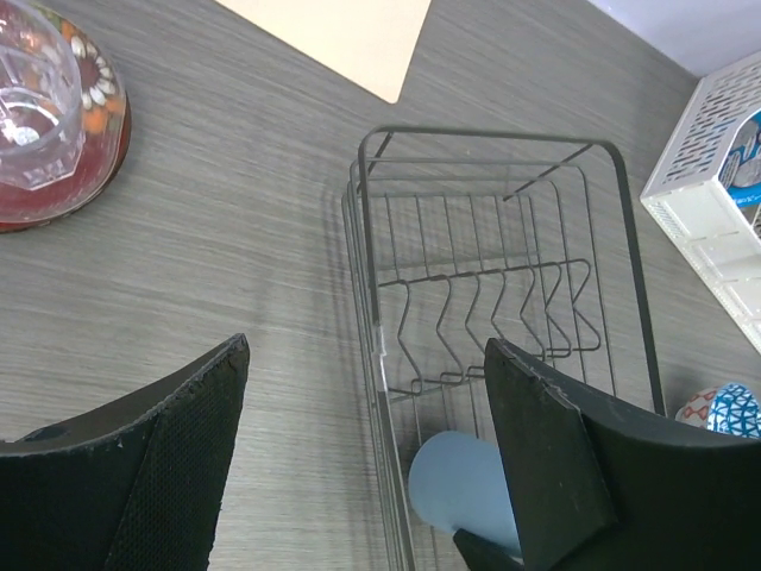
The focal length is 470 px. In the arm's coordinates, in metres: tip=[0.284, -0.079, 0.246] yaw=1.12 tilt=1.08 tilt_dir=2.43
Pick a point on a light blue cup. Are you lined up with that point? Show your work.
Light blue cup: at (458, 487)
Where the gripper would land if lowered vertically: (240, 352)
Offset right in the image ≈ 0.140 m
Offset up in the image ≈ -0.094 m
Image right, in the arm's axes = (cos(yaw), sin(yaw)) = (cos(1.12), sin(1.12)) = (0.436, 0.900)
Image up, in the arm's axes = (-sin(yaw), cos(yaw)) = (-0.900, 0.436)
Move = offset right * image right + offset up * image up = 0.140 * (0.436, 0.900) + (-0.094) * (-0.900, 0.436) = (0.146, 0.085) m
Goal = tip + move = (0.284, -0.079) + (0.146, 0.085) = (0.430, 0.006) m
Distance to move = sqrt(0.146^2 + 0.085^2) = 0.169 m
Lined up (within 0.02 m)? 0.169 >= 0.02, so no
